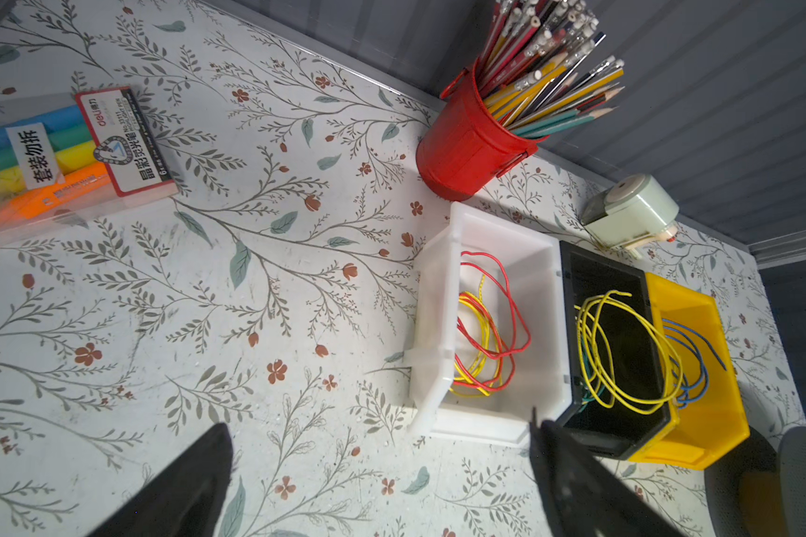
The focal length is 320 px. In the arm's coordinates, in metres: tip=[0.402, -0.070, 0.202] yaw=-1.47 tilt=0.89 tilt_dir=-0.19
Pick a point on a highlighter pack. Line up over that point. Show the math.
Highlighter pack: at (70, 163)
Going straight down, the gripper lands at: (301, 411)
Offset right in the image ≈ -0.186 m
Offset up in the image ≈ 0.165 m
Image right, in the arm's axes = (cos(yaw), sin(yaw)) = (cos(-1.47), sin(-1.47)) = (0.101, -0.995)
Image up, in the arm's axes = (-sin(yaw), cos(yaw)) = (0.995, 0.101)
Move = offset right × image right + offset up × image up = -0.186 × (0.101, -0.995) + 0.165 × (0.995, 0.101) = (0.145, 0.202) m
Goal = tip + move = (0.402, -0.070) + (0.145, 0.202) = (0.547, 0.132) m
Length of the move = √(0.145² + 0.202²) = 0.249 m
Lined up before the move (within 0.02 m)? 0.249 ≥ 0.02, so no
